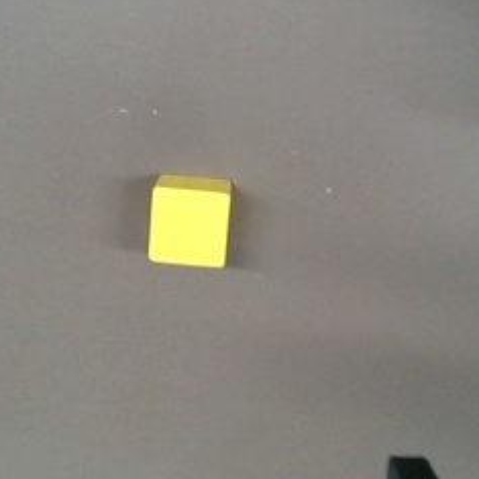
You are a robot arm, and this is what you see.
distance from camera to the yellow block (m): 0.50
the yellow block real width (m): 0.05
